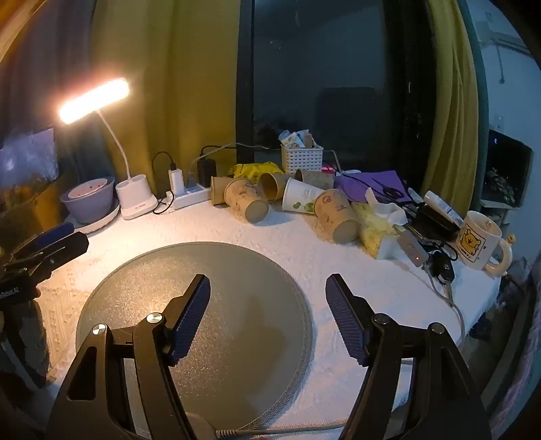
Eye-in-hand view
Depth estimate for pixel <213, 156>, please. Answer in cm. 52 centimetres
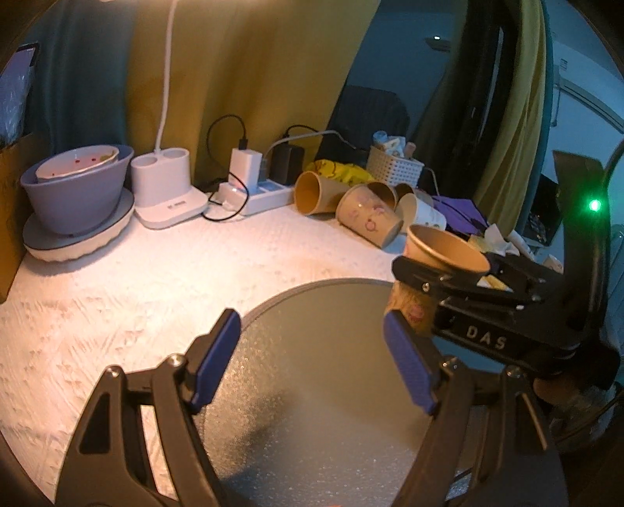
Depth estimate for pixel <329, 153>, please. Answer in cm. 48 centimetres
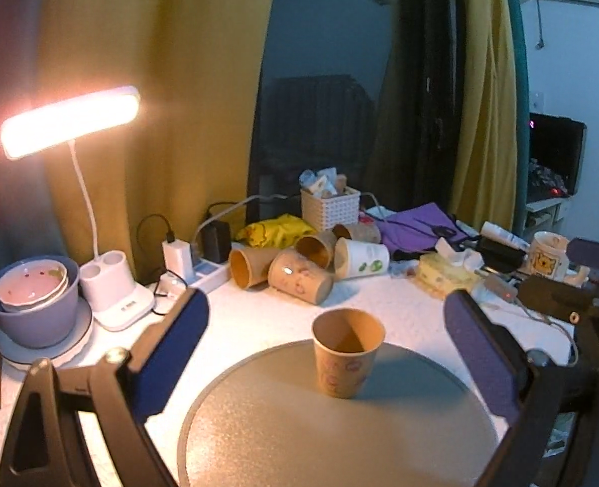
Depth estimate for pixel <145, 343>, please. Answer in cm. 8 centimetres
